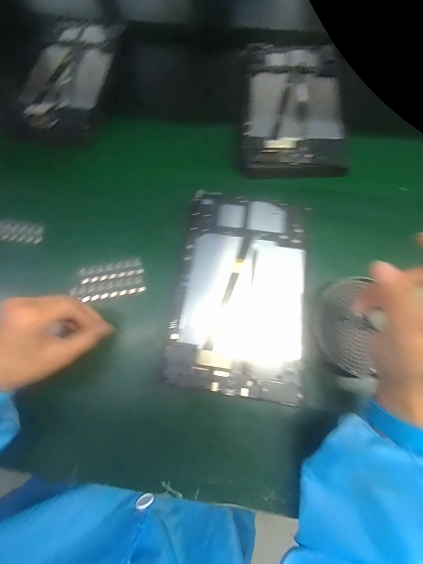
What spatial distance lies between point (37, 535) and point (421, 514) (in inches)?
12.16

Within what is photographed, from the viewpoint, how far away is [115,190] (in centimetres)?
46.5

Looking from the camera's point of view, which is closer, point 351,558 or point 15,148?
point 351,558

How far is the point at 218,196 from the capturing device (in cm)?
32.2

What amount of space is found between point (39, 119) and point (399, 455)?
588 mm

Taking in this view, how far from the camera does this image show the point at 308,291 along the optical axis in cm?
29.3

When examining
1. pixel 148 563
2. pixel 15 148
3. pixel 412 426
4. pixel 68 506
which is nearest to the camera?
pixel 412 426

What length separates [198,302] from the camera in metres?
0.285

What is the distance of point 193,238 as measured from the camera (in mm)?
304

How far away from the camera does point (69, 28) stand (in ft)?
1.409

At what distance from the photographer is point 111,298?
0.314 meters

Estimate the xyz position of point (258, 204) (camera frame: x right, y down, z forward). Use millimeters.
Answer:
(61, -102, 319)

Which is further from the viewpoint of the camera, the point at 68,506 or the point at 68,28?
the point at 68,28

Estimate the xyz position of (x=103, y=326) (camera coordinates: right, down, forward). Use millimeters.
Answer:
(-121, 49, 273)

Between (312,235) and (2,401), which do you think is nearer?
(2,401)

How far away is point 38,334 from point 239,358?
0.645 ft

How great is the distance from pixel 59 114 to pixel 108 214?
0.167 meters

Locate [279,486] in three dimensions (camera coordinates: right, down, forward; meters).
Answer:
(0.070, 0.211, 0.252)

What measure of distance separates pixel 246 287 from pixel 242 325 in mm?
45

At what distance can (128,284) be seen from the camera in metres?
0.317

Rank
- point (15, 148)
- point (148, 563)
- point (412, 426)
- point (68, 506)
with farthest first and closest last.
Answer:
point (15, 148), point (68, 506), point (148, 563), point (412, 426)

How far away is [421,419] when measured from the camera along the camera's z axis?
0.185 meters

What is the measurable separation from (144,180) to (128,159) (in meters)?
0.049
